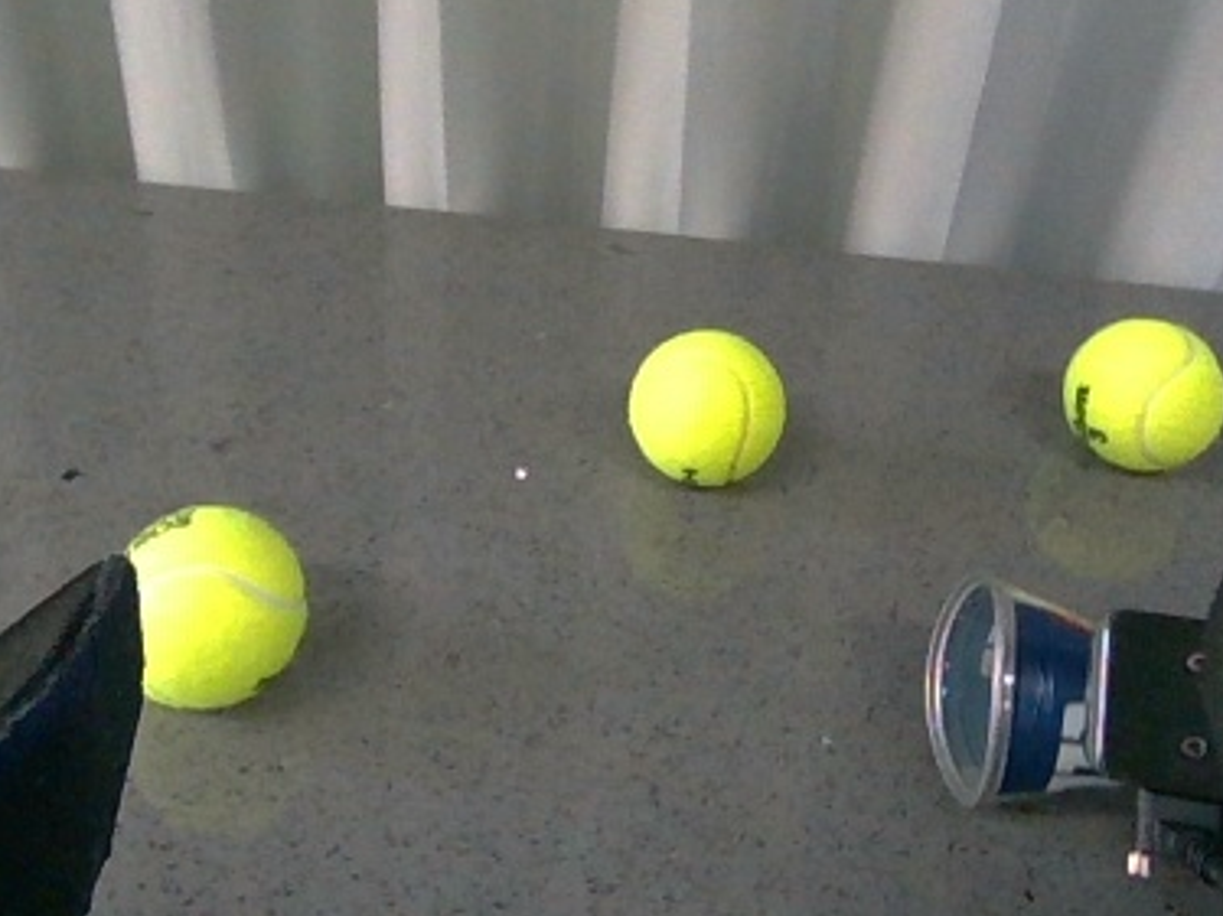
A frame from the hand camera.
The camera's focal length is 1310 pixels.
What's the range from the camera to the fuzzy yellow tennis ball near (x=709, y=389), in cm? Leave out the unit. 53.7
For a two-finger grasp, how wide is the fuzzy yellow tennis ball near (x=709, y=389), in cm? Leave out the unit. 6.6
